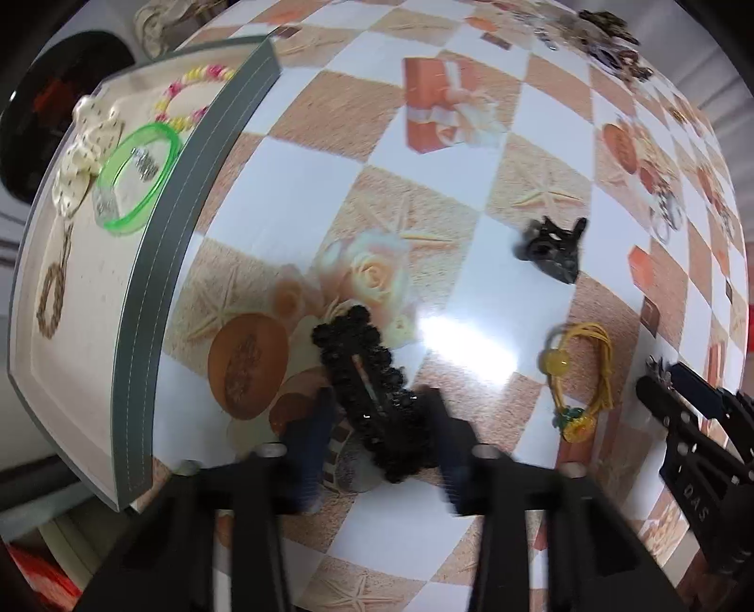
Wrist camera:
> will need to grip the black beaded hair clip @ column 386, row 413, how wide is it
It measures about 29 millimetres.
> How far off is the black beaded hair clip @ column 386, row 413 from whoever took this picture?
Somewhere near 118 millimetres.
